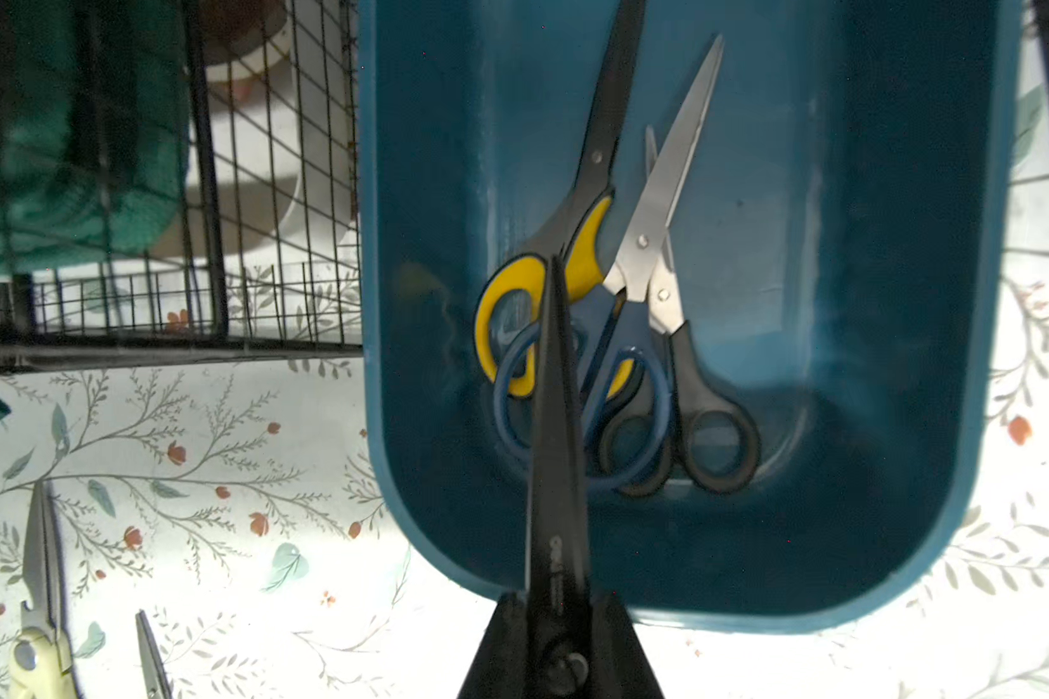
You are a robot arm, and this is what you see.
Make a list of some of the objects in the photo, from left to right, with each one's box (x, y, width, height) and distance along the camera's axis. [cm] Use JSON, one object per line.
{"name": "blue plastic bin", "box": [360, 0, 659, 632], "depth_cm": 15.7}
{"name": "yellow and black scissors", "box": [474, 0, 171, 397], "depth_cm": 17.2}
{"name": "blue-handled scissors", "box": [492, 35, 268, 458], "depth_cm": 16.0}
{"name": "black plastic part", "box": [670, 321, 91, 173], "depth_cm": 16.8}

